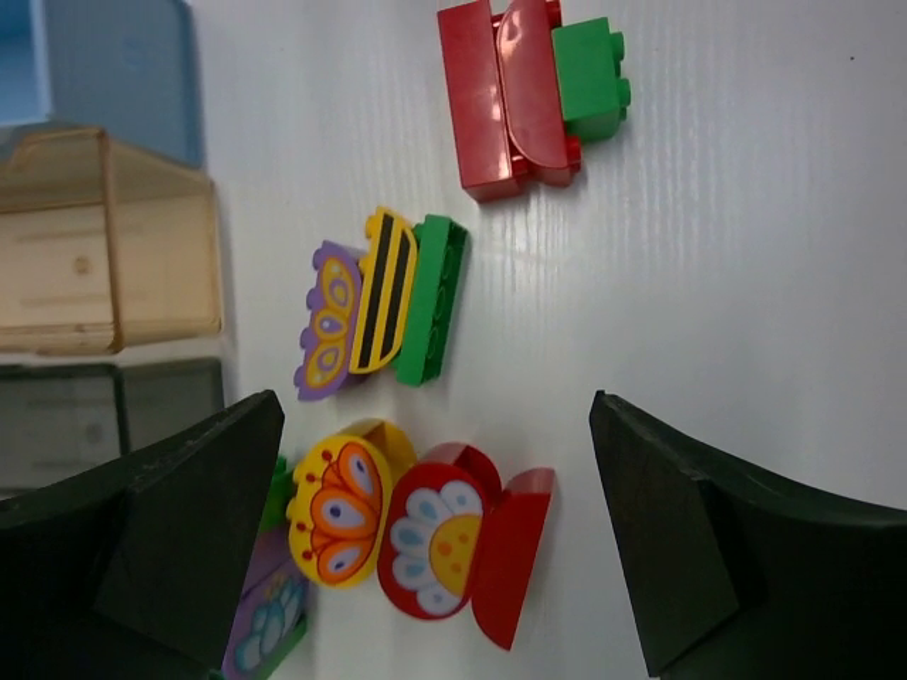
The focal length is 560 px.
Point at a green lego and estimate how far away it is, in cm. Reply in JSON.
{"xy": [587, 48], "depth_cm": 18.7}
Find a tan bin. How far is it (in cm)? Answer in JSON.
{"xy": [111, 258], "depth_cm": 19.7}
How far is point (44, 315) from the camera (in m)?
0.279
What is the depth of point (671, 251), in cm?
21.4
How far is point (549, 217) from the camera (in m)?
0.223
